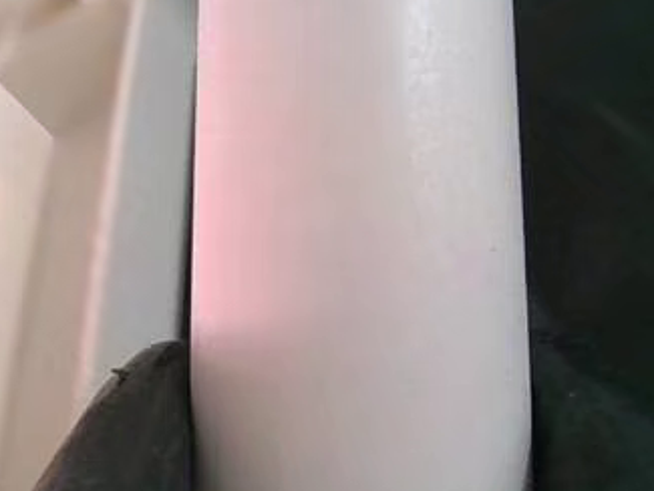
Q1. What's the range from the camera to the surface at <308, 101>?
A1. 7.9 cm

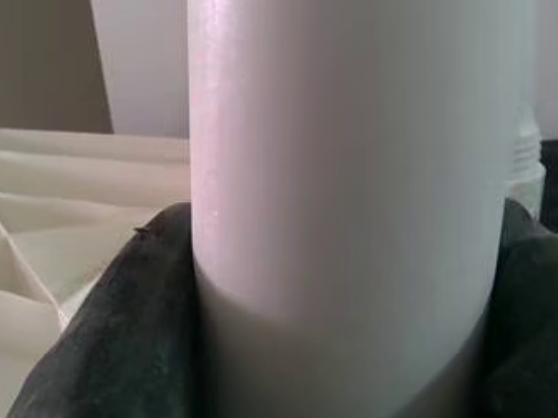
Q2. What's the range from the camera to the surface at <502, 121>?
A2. 6.6 cm

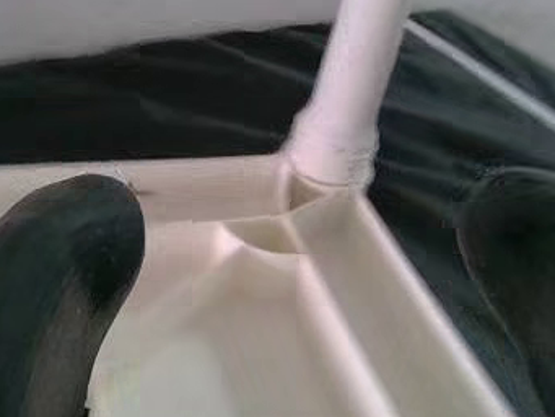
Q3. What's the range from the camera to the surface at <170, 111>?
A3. 50.4 cm

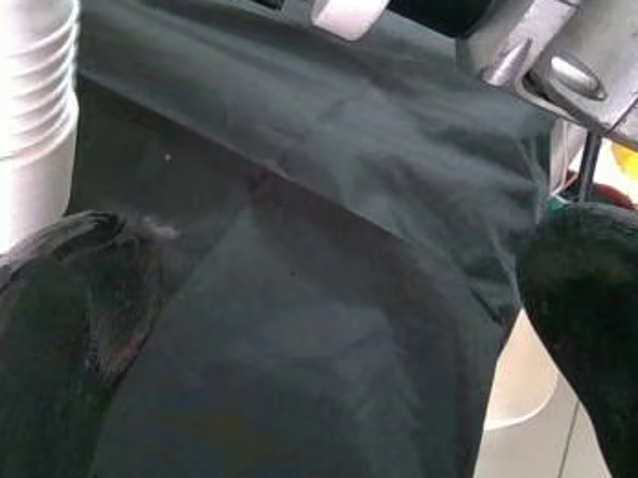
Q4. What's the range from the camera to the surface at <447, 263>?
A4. 27.1 cm

